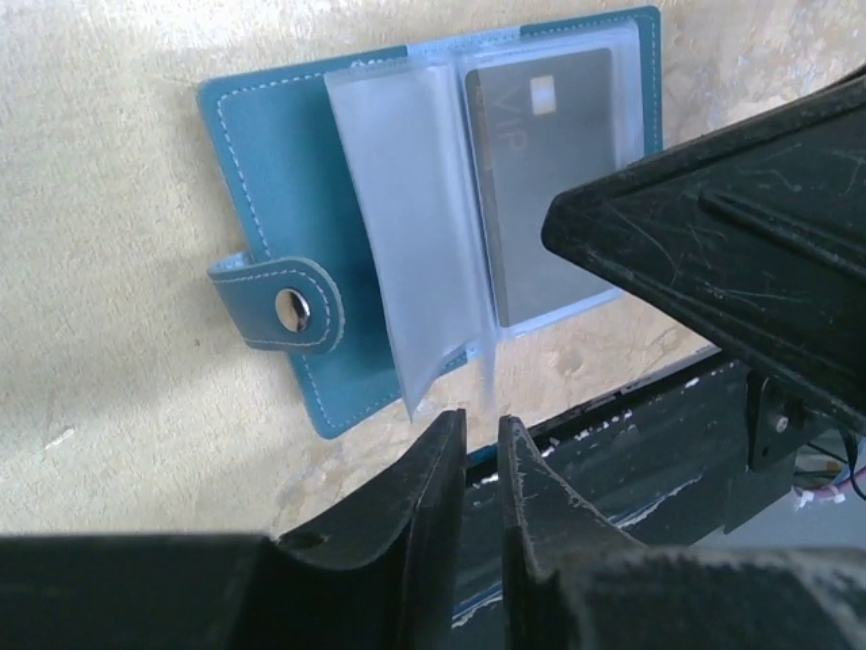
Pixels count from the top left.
Only counting the approach direction, the card holder at (265, 107) is forward of the fingertip plane by 6.3 cm.
In the pointing direction, the distance still to close between the jaws and the black card at (540, 102) is 9.8 cm.
